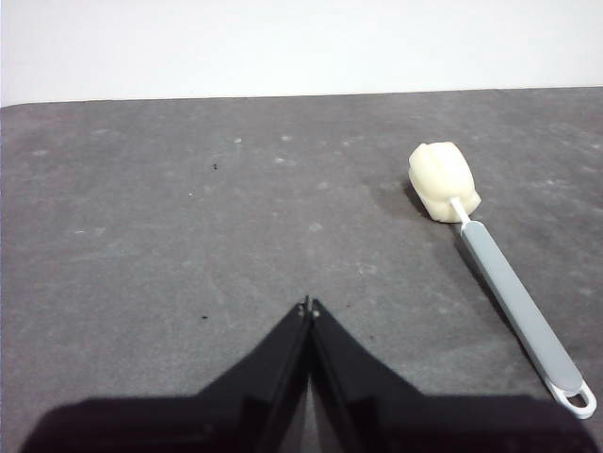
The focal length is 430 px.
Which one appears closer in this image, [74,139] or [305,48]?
[74,139]

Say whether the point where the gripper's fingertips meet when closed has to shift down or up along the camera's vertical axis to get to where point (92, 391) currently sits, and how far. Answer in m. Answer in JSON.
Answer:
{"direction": "down", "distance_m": 0.066}

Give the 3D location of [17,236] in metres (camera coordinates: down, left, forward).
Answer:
(0.008, 0.250, 0.368)

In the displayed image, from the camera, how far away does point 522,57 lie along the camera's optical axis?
772 mm

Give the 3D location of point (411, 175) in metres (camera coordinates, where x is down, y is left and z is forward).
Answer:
(-0.052, -0.102, 0.425)

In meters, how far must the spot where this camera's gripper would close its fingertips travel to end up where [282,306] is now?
0.174

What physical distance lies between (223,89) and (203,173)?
0.289m

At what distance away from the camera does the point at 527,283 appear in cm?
33.0

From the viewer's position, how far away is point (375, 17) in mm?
693

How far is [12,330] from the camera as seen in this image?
279 millimetres

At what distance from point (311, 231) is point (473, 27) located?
1.831ft

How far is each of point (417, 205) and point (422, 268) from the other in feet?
0.345

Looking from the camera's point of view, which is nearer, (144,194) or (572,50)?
(144,194)

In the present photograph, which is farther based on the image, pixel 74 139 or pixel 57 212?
pixel 74 139

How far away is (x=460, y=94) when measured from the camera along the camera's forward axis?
2.510ft

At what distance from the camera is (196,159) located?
1.687 feet

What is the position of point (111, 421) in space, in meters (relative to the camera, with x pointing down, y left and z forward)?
(0.024, 0.024, 0.053)

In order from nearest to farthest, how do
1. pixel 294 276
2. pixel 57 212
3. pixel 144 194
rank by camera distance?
pixel 294 276
pixel 57 212
pixel 144 194

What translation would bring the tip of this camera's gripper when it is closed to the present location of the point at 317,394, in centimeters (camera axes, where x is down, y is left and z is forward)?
(1.6, -0.2, -2.3)

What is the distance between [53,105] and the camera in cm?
67.1

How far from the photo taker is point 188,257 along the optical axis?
349mm

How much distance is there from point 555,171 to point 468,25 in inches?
13.90

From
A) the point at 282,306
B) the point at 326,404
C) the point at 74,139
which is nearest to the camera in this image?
the point at 326,404

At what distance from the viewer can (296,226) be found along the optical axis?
39.4 cm

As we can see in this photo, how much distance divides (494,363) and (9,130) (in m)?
0.640

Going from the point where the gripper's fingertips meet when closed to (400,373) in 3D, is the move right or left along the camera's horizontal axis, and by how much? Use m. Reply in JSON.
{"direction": "right", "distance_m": 0.055}

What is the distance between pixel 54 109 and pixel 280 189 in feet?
1.432
